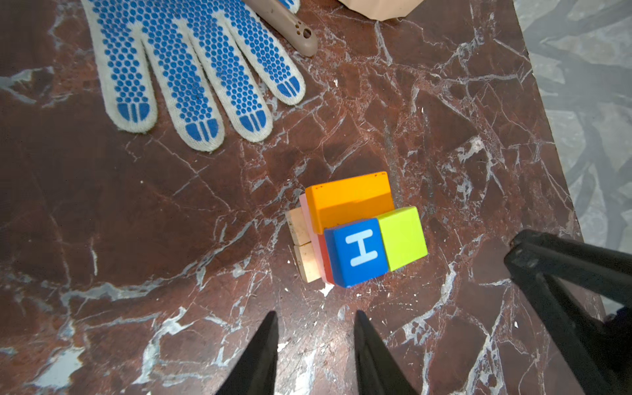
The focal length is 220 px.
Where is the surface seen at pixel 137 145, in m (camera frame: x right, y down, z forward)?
(-0.113, -0.030, 0.140)

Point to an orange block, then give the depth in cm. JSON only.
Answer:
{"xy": [349, 198], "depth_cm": 14.1}

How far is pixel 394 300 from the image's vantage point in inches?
7.78

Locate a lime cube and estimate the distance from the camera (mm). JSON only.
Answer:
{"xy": [403, 238], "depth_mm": 134}

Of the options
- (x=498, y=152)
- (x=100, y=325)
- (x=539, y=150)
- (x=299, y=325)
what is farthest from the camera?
(x=539, y=150)

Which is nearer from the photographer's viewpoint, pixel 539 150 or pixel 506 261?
pixel 506 261

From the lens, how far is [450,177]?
0.789 feet

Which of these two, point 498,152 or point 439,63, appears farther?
point 498,152

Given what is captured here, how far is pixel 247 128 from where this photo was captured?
161mm

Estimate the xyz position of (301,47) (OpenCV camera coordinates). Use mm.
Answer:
(-11, -115, 183)

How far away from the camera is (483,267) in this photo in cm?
24.4

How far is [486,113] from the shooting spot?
276 millimetres

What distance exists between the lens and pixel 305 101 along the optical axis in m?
0.19

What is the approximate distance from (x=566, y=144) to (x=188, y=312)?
55.7cm

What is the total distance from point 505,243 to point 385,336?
0.19 m

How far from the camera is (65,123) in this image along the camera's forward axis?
0.13 m

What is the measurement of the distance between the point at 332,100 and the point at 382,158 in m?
0.07

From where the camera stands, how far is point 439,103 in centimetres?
24.7

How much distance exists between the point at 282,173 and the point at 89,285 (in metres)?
0.13
